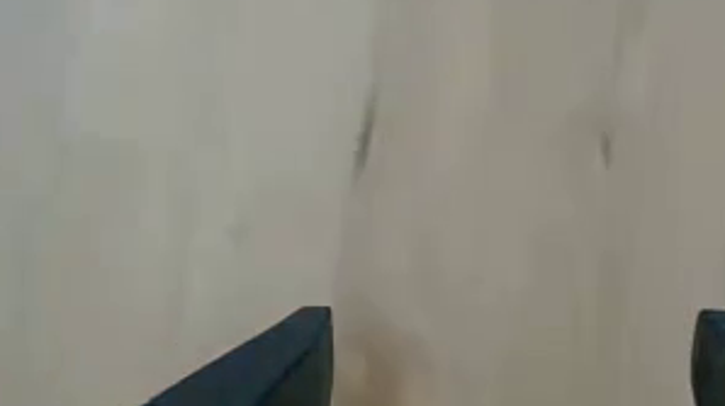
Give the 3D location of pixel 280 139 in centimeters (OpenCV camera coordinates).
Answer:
(-2.6, -2.1, 26.0)

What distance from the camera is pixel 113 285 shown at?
247 millimetres

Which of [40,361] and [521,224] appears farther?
[521,224]

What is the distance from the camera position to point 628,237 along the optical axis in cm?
27.5

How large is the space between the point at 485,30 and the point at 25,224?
0.16 metres

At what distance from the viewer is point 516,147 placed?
27.2 centimetres

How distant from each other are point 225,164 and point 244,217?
0.72 inches

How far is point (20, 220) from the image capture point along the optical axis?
24.5cm

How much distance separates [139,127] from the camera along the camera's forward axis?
0.832ft

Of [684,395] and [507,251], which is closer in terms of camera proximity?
[684,395]

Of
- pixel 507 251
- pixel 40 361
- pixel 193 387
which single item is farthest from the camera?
pixel 507 251

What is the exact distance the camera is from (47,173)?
0.813 ft

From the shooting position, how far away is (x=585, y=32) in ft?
0.92

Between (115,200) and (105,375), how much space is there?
5.3cm

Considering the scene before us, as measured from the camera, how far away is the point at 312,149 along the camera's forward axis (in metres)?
0.26

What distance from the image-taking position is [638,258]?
0.899 feet

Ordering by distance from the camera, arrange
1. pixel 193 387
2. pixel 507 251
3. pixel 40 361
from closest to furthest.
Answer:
pixel 193 387 → pixel 40 361 → pixel 507 251

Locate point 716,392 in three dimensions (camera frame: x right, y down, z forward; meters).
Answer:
(0.040, 0.021, 0.086)

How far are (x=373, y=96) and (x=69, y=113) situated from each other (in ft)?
0.32

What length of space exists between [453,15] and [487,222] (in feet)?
0.24

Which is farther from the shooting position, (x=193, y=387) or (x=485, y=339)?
(x=485, y=339)

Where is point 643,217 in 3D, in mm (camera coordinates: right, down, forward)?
(101, 5, 276)

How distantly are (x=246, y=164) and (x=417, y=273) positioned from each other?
66 millimetres
